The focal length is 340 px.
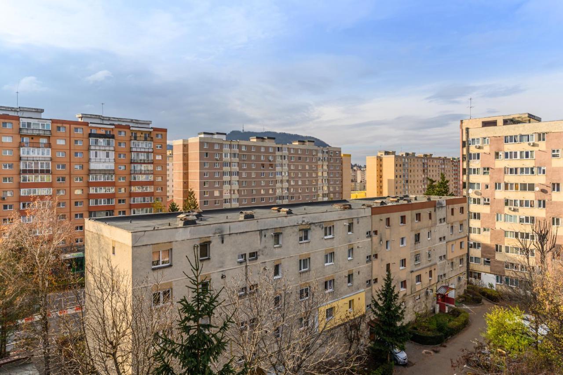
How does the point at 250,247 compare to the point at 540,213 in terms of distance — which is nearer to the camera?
the point at 250,247

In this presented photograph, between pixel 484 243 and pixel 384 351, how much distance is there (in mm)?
31063

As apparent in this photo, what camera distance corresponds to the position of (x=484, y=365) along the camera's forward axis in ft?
94.6

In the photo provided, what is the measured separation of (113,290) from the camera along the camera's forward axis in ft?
57.7

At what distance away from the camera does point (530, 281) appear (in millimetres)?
34469

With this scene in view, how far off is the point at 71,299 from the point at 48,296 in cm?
1311

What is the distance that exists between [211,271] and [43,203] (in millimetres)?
42415

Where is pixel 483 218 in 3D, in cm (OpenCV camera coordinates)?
(3085, 471, 5241)

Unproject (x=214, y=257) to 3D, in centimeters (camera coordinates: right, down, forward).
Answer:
(-472, 493, 2412)

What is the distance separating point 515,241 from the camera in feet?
161

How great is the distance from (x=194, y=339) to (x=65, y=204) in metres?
57.7

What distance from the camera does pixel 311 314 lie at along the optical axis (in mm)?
23891

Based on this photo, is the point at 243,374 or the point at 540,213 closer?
the point at 243,374

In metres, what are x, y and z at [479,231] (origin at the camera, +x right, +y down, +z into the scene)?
(30.52, 6.72, 52.88)

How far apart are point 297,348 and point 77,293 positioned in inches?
513

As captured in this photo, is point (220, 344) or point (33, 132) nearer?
point (220, 344)

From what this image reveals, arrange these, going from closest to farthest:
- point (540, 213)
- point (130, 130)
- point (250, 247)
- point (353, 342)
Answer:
point (250, 247) < point (353, 342) < point (540, 213) < point (130, 130)

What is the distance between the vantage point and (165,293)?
72.6 feet

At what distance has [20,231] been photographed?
121 ft

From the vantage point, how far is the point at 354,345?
32375mm

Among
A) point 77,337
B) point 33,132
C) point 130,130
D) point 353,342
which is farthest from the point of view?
point 130,130

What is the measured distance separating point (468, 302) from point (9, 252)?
55497 mm

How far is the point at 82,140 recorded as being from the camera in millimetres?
60219
